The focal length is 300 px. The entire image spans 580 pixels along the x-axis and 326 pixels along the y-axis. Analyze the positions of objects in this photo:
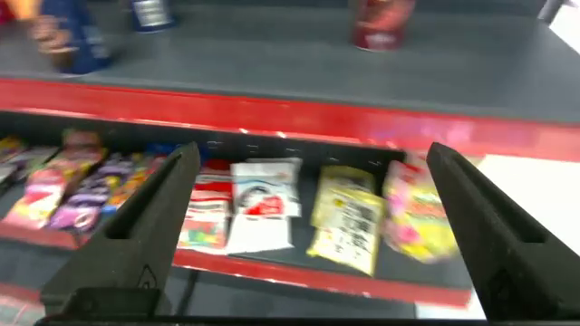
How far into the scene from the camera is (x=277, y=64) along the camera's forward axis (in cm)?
38.5

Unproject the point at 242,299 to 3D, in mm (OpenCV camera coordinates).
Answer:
(-162, 439, 977)

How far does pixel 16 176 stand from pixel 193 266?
0.593 meters

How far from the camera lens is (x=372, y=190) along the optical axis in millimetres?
757

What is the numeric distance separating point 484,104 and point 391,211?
344 millimetres

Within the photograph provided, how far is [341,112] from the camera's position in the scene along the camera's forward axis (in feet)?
1.051

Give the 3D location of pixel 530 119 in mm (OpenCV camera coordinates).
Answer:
(241, -47, 301)

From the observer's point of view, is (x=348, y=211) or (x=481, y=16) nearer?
(x=481, y=16)

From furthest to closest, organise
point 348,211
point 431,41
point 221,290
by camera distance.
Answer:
point 221,290
point 348,211
point 431,41

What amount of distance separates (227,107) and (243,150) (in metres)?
0.515

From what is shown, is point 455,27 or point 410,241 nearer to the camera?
point 455,27

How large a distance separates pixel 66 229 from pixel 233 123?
2.070ft

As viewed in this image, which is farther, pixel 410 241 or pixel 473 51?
pixel 410 241

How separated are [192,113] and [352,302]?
0.852 metres

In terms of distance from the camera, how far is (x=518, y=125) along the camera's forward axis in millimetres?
303

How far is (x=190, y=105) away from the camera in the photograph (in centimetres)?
34.1

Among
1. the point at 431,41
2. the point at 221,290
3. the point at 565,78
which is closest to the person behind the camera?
the point at 565,78

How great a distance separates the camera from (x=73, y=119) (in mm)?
870

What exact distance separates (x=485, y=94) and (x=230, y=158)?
26.36 inches

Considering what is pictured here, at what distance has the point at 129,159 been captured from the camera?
843mm

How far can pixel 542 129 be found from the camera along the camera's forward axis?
0.302 m

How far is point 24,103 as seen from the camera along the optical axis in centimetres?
37.6

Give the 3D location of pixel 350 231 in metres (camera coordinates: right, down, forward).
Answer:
(0.132, 0.148, 0.672)
